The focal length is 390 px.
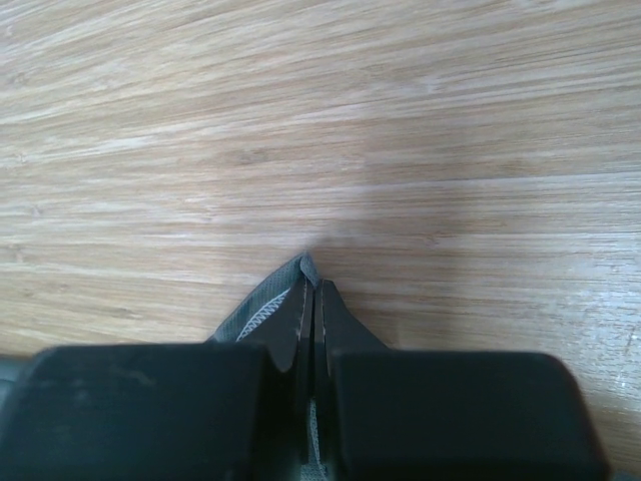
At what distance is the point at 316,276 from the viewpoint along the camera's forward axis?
144 mm

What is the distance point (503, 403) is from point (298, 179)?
125 mm

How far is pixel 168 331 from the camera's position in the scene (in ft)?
0.633

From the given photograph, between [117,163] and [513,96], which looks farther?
[117,163]

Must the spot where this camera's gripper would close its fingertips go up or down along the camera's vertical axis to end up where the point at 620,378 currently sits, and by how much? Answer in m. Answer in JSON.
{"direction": "down", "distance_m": 0.024}

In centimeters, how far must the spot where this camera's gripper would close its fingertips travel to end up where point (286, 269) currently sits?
1.4

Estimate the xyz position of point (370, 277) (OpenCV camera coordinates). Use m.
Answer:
(0.018, 0.014, 0.145)

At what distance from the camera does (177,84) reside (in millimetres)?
162

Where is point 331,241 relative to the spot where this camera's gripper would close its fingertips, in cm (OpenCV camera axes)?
(0.6, -1.8, -0.1)

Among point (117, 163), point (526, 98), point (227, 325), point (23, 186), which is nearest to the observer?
point (526, 98)

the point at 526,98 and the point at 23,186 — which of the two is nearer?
the point at 526,98

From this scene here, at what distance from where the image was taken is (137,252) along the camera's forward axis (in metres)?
0.191

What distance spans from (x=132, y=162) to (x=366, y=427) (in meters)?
0.183

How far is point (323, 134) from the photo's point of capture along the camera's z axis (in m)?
0.141

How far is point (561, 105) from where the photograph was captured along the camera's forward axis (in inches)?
4.37

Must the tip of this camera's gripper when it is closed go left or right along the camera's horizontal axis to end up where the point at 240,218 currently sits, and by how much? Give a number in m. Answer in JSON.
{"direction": "left", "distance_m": 0.031}

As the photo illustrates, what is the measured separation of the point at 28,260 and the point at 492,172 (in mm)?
253

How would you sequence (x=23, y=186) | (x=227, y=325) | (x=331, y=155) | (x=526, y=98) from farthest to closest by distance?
(x=23, y=186), (x=227, y=325), (x=331, y=155), (x=526, y=98)

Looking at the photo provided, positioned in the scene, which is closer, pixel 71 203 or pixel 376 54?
pixel 376 54

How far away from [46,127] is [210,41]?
0.111 m

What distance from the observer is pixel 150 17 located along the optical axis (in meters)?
0.161

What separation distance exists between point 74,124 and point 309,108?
12.8 centimetres

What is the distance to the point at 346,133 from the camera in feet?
0.452

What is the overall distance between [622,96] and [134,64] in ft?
0.587

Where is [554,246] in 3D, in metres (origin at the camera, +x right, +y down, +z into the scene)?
(0.071, 0.002, 0.118)

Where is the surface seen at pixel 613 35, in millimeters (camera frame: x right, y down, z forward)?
(77, -54, 103)

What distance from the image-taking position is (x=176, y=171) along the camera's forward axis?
171mm
